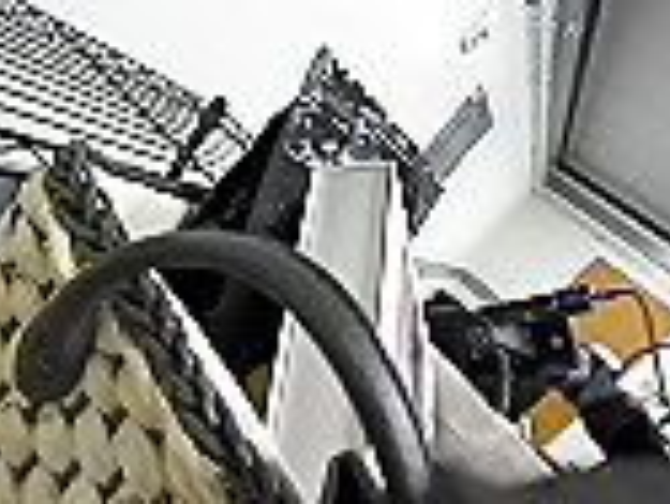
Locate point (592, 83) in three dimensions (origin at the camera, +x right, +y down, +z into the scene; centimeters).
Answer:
(146.5, -96.8, 294.9)

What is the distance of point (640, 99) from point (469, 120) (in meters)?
1.37

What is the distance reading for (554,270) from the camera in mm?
4198

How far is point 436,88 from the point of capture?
5.132 feet

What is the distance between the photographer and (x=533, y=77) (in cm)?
217.2

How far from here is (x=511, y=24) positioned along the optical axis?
1.64 meters

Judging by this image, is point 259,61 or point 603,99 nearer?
point 259,61

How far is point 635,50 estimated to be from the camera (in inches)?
94.86

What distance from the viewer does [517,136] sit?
2678mm

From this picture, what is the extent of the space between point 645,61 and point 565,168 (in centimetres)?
197.3

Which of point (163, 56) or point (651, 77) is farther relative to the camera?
point (651, 77)

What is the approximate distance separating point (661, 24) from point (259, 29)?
6.571 feet

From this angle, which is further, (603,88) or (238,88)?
(603,88)

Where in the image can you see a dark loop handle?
(243, 270)

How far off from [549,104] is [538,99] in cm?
33.2

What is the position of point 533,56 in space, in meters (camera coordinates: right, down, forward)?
(0.767, -0.764, 1.987)

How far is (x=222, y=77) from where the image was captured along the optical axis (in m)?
0.90

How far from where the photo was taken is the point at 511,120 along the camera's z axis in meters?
2.41
